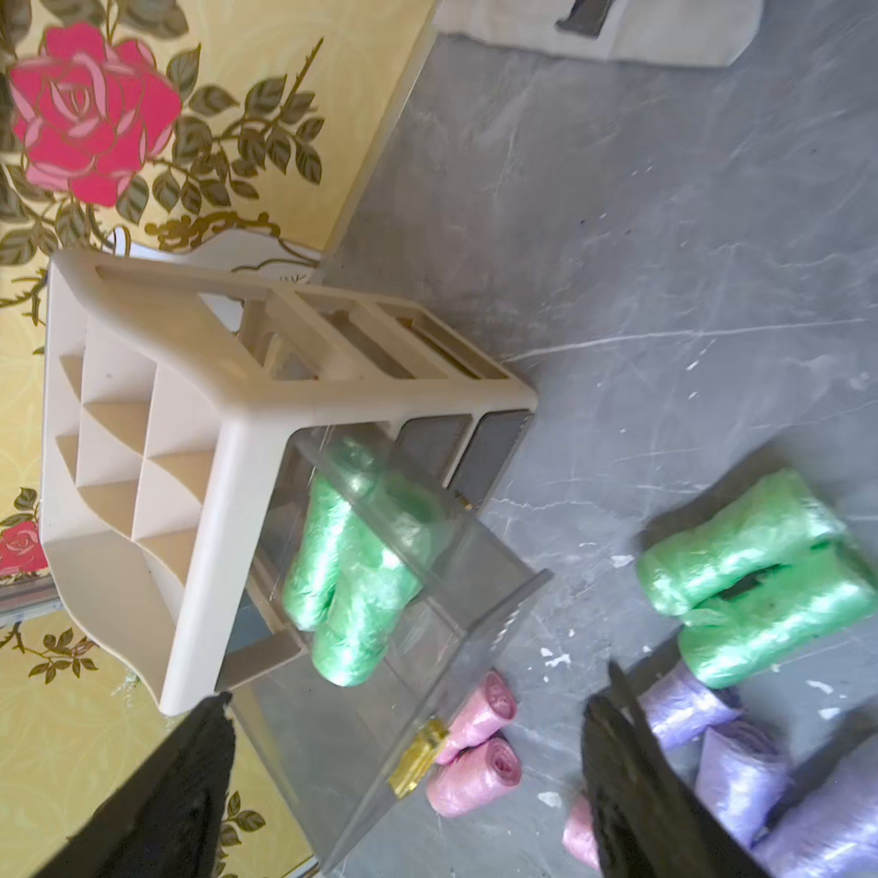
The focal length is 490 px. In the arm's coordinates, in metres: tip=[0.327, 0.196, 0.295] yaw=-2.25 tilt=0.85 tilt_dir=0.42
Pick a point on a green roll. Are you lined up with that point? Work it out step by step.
Green roll: at (775, 522)
Going straight down, the gripper lands at: (739, 493)
Gap right in the image ~ 0.023 m
Gap up in the image ~ -0.006 m
Image right, in the arm's axes = (cos(yaw), sin(yaw)) = (cos(-2.25), sin(-2.25)) = (-0.628, -0.778)
Image up, in the arm's axes = (-sin(yaw), cos(yaw)) = (0.778, -0.628)
Move = gap right * image right + gap up * image up = 0.023 * (-0.628, -0.778) + (-0.006) * (0.778, -0.628) = (-0.019, -0.014) m
Target = tip + move = (0.327, 0.196) + (-0.019, -0.014) = (0.308, 0.182) m
Distance to move = sqrt((-0.019)**2 + (-0.014)**2) = 0.024 m
Lined up (within 0.02 m)? 0.024 >= 0.02, so no
